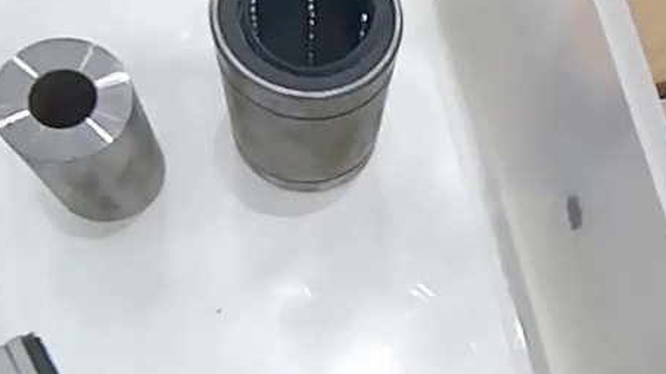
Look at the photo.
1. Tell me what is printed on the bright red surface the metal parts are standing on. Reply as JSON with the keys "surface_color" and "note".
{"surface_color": "white", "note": "The surface under the metal parts is white, not bright red, and no printing is visible on it."}
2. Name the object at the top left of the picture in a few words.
A metal cylinder with a central hole
3. gripper aperture needed for the steel bushing at 75,131?
It measures about 3.6 centimeters.
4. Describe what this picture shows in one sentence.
Two metal cylindrical parts, a plain one with a central hole and a larger one with a black lining and rows of small balls inside, stand on a glossy white surface in what looks like a bin, with part of another metallic object at the lower left.
